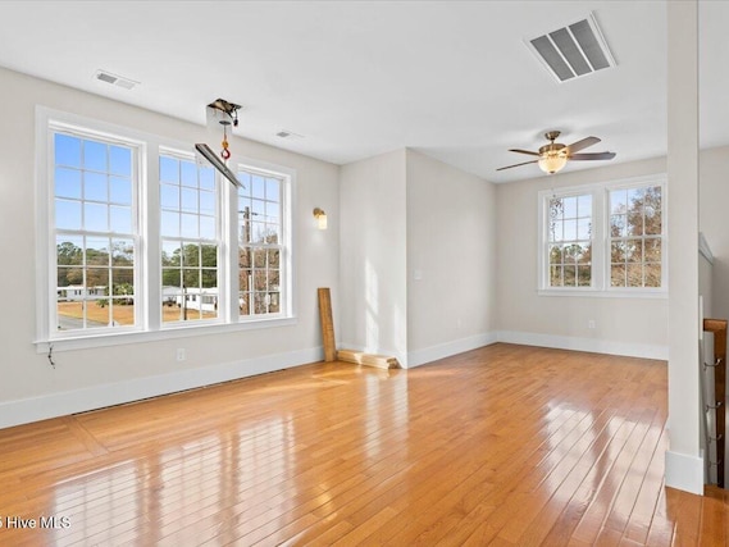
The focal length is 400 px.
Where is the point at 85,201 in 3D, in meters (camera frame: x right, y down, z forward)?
(-2.66, -0.68, 3.84)

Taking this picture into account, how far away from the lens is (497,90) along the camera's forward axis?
3717 mm

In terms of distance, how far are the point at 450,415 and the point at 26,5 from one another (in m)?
4.24

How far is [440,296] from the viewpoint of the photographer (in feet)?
19.8

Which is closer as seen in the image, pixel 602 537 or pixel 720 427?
pixel 602 537

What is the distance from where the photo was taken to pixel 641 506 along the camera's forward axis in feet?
7.00

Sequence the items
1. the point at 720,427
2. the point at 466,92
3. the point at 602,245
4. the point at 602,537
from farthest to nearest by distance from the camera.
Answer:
1. the point at 602,245
2. the point at 466,92
3. the point at 720,427
4. the point at 602,537

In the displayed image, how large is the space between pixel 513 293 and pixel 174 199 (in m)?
5.67

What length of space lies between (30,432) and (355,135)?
4.24m

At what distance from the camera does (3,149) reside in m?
3.31

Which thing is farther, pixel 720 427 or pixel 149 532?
pixel 720 427

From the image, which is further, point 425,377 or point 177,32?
point 425,377

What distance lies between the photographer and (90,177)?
389 cm

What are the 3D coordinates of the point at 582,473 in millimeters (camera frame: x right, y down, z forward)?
(1351, 1240, 2503)

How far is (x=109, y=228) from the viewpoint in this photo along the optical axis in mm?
3987

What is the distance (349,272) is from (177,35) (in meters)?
3.77

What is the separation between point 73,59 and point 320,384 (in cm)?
373

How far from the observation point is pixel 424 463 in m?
2.63

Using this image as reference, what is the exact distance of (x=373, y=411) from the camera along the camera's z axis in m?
3.65

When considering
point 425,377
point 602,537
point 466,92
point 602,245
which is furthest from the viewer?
point 602,245

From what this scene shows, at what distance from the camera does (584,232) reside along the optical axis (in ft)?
21.4

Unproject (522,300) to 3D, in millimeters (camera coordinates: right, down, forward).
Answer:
(2796, 479, 7160)

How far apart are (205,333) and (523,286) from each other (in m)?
5.30
